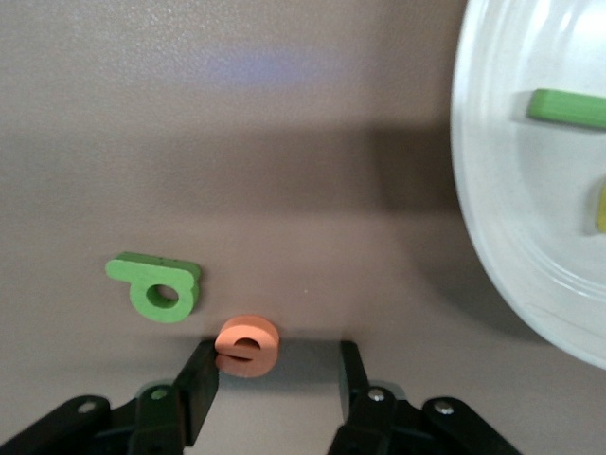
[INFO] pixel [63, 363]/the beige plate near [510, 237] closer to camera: beige plate near [510, 237]
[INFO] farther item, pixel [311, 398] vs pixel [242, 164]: pixel [311, 398]
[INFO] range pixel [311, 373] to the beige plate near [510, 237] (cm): 9.6
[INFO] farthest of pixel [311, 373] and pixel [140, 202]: pixel [311, 373]
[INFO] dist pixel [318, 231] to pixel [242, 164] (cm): 3.6
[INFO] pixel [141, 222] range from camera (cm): 13.5
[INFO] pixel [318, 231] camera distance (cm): 13.6
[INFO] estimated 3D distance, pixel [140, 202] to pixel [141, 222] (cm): 0.8
